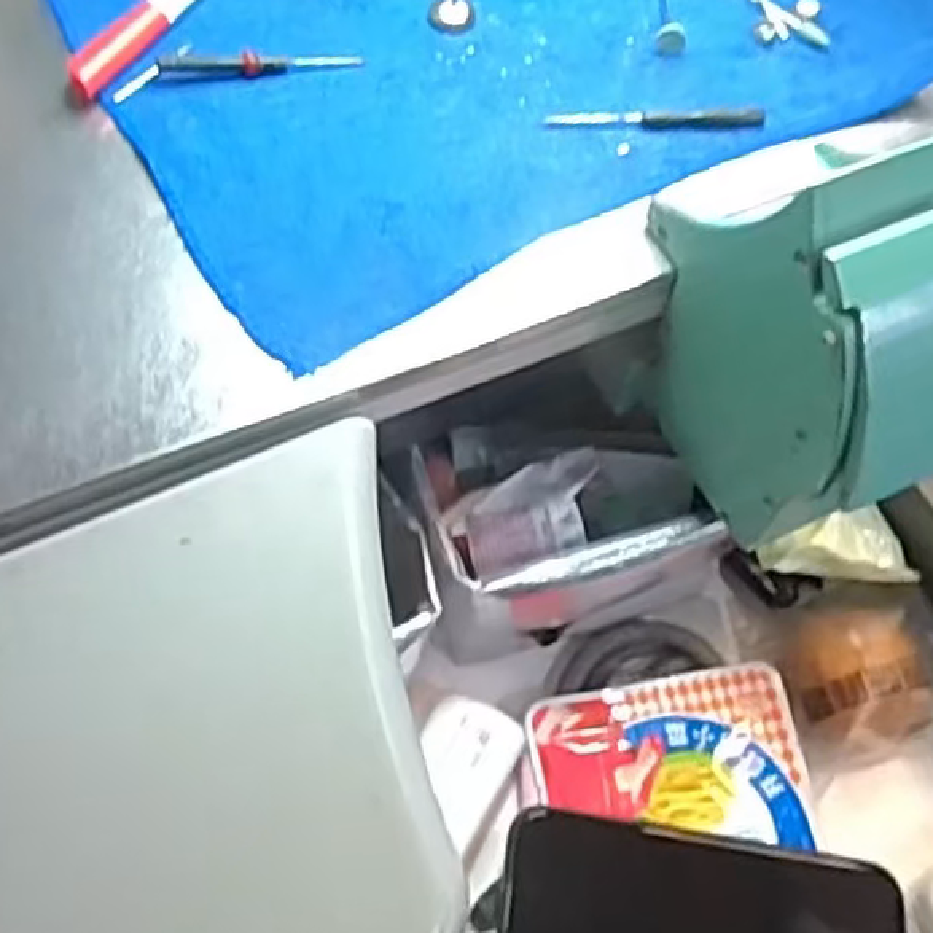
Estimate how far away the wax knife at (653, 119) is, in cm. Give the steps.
Opposite edges: (542, 121), (765, 117)
True span parallel to the image plane: about 8.3 cm
Apparent span = sqrt((765 - 542)^2 + (121 - 117)^2) = 223 px
Focal length: about 1080 px
Depth = focal length * true span / apparent span = 1080 * 8.3 / 223 = 40.2 cm
